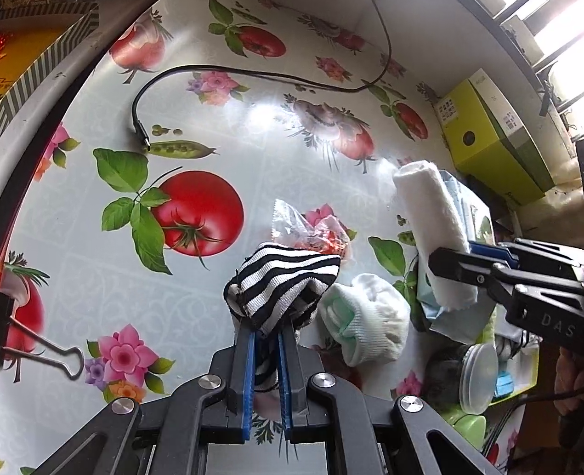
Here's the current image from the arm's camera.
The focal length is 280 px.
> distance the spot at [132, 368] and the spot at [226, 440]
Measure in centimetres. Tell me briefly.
Straight line: 12.0 cm.
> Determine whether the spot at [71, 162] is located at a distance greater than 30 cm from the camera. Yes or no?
No
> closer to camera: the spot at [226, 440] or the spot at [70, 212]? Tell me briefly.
Going with the spot at [226, 440].
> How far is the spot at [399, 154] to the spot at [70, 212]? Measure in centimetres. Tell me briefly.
Just about 34.9 cm.
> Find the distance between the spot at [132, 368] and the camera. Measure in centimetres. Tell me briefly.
The camera is 14.5 cm from the spot at [132, 368].
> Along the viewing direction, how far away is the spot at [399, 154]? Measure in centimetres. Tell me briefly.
Maybe 32.7 cm.
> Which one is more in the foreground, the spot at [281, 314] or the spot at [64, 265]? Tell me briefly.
I'd say the spot at [281, 314].
